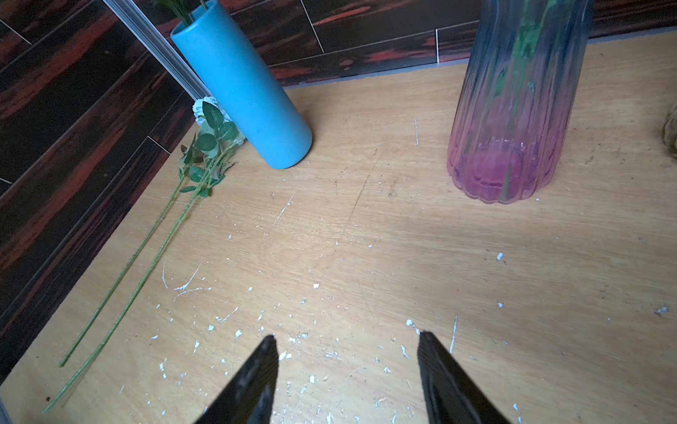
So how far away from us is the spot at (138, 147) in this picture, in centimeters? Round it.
About 64 cm from the camera.
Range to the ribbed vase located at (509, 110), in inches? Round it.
Somewhere near 8 in.
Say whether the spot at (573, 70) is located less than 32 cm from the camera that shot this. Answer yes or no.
Yes
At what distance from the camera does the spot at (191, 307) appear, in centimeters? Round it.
Roughly 36 cm.
